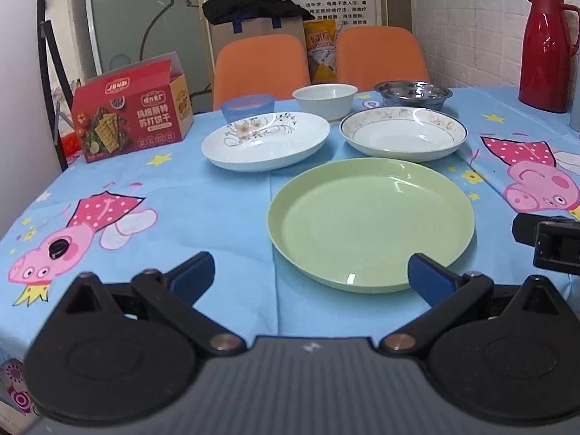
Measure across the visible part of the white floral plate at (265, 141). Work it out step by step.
Actual size ≈ 17.4 cm
Edges: (204, 154), (329, 130)
Apparent size = √((329 − 204)² + (154 − 130)²) = 127 px
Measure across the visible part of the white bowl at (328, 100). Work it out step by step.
Actual size ≈ 9.2 cm
Edges: (297, 102), (352, 102)
Apparent size = 352 − 297 = 55 px
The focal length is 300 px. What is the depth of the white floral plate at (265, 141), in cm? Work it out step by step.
Depth = focal length × actual size / apparent size = 300 × 17.4 / 127 = 41.1 cm
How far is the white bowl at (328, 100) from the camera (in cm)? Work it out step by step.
Depth = focal length × actual size / apparent size = 300 × 9.2 / 55 = 50.2 cm
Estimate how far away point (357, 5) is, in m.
1.345
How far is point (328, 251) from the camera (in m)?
0.241
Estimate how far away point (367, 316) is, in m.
0.181
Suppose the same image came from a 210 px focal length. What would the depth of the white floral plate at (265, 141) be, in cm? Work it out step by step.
Depth = focal length × actual size / apparent size = 210 × 17.4 / 127 = 28.8 cm
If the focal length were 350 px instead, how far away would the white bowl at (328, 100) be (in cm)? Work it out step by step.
Depth = focal length × actual size / apparent size = 350 × 9.2 / 55 = 58.5 cm
